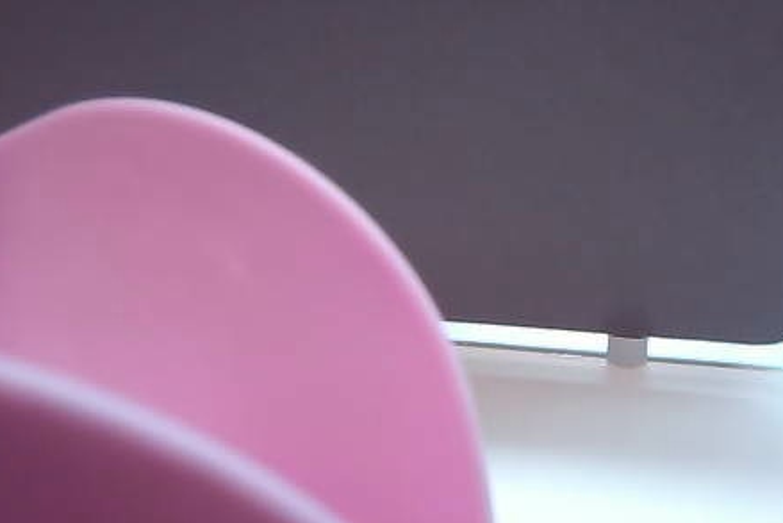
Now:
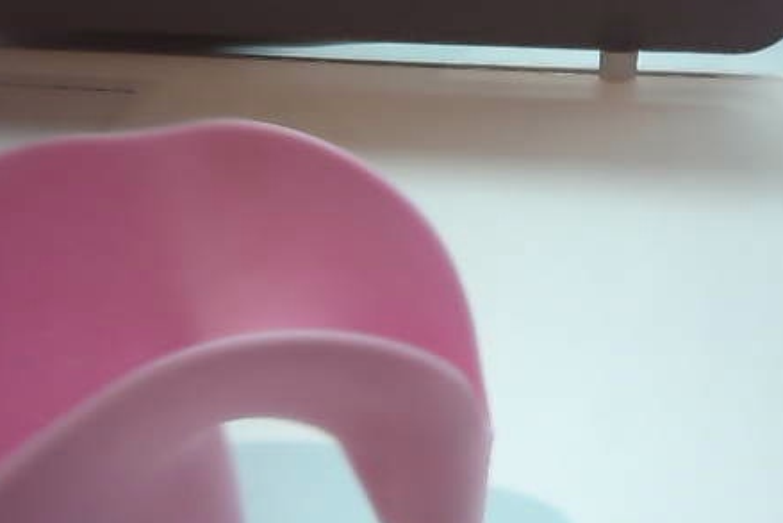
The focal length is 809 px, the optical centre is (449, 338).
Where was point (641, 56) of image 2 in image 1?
[651, 342]
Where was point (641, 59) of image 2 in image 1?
[651, 345]
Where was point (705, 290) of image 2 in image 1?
out of view
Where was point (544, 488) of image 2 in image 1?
out of view
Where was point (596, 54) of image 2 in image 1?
[604, 338]
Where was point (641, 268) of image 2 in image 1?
out of view
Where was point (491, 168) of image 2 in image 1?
[485, 452]
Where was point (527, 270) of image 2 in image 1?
out of view
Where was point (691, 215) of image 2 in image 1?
[717, 521]
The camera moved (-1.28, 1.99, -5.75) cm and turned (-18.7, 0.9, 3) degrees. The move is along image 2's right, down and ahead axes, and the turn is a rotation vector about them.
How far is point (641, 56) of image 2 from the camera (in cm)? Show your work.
Same point in image 1: (651, 342)
Lens distortion: small
Without the rotation = (651, 342) rotated by (18.7, -0.9, -3) degrees = (641, 58)
Parallax in y = 58 - 56 = 2 px, too small to triangulate
Depth by eye ~ 52.8 cm
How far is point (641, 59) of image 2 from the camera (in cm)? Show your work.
Same point in image 1: (651, 345)
Lens distortion: small
Without the rotation = (651, 345) rotated by (18.7, -0.9, -3) degrees = (641, 61)
Parallax in y = 61 - 59 = 2 px, too small to triangulate
Depth by eye ~ 52.7 cm
